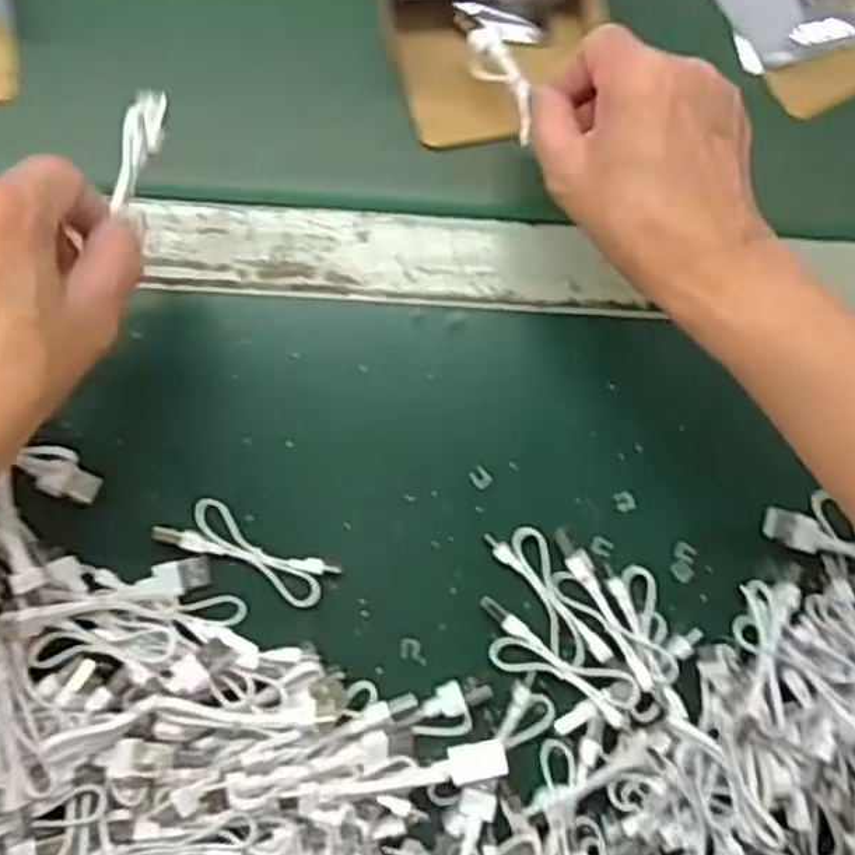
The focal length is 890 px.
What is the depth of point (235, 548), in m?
0.375
